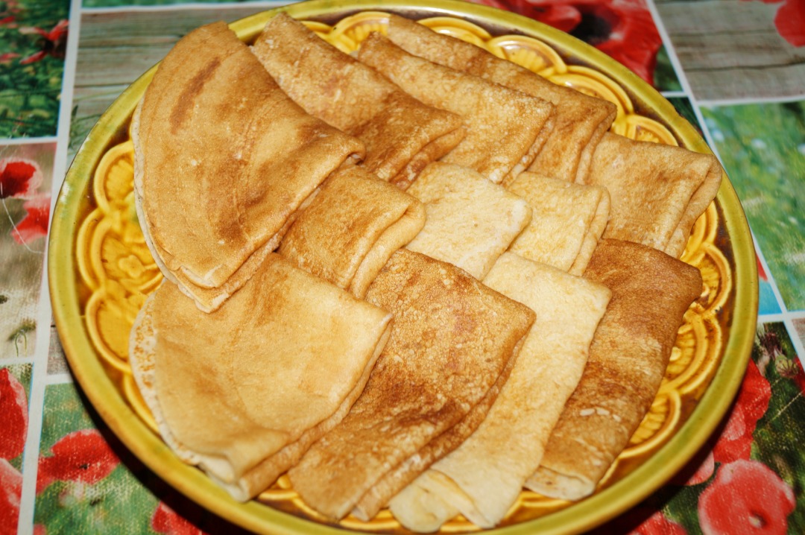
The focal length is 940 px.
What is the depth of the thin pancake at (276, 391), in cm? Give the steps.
Opposite edges: (313, 274), (180, 458)
True size: about 9.9 cm
Size in the image = sqrt((313 - 180)^2 + (458 - 274)^2) = 227 px
Depth = focal length * true size / size in the image = 940 * 9.9 / 227 = 41.0 cm
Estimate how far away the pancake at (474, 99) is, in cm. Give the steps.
Opposite edges: (357, 56), (541, 130)
True size: about 10.5 cm
Size in the image = sqrt((541 - 357)^2 + (130 - 56)^2) = 198 px
Depth = focal length * true size / size in the image = 940 * 10.5 / 198 = 49.8 cm
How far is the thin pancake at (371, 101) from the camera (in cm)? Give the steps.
Opposite edges: (252, 45), (440, 157)
True size: about 11.5 cm
Size in the image = sqrt((440 - 252)^2 + (157 - 45)^2) = 219 px
Depth = focal length * true size / size in the image = 940 * 11.5 / 219 = 49.4 cm
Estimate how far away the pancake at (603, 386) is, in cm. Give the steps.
Opposite edges: (657, 250), (547, 496)
True size: about 12.0 cm
Size in the image = sqrt((657 - 547)^2 + (496 - 250)^2) = 269 px
Depth = focal length * true size / size in the image = 940 * 12.0 / 269 = 41.9 cm
